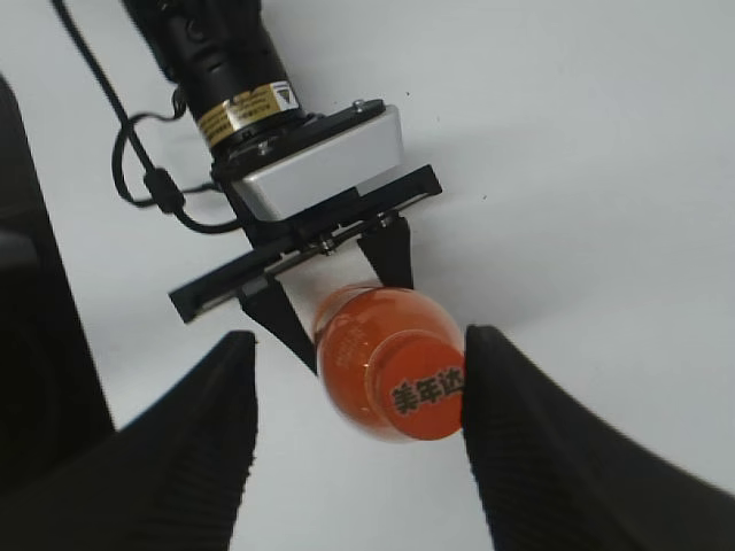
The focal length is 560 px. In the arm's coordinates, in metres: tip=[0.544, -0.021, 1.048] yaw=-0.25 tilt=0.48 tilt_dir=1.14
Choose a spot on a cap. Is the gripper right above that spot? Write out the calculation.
Cap: pixel (420, 387)
Going straight down, the gripper lands at: (339, 335)
Offset right in the image ≈ 0.020 m
Offset up in the image ≈ -0.009 m
Image right, in the arm's axes = (cos(yaw), sin(yaw)) = (cos(-0.25), sin(-0.25)) = (0.969, -0.247)
Image up, in the arm's axes = (-sin(yaw), cos(yaw)) = (0.247, 0.969)
Move = offset right × image right + offset up × image up = 0.020 × (0.969, -0.247) + (-0.009) × (0.247, 0.969) = (0.017, -0.014) m
Goal = tip + move = (0.544, -0.021) + (0.017, -0.014) = (0.561, -0.035) m
Length of the move = √(0.017² + (-0.014)²) = 0.022 m
Lined up (within 0.02 m)? 0.022 ≥ 0.02, so no
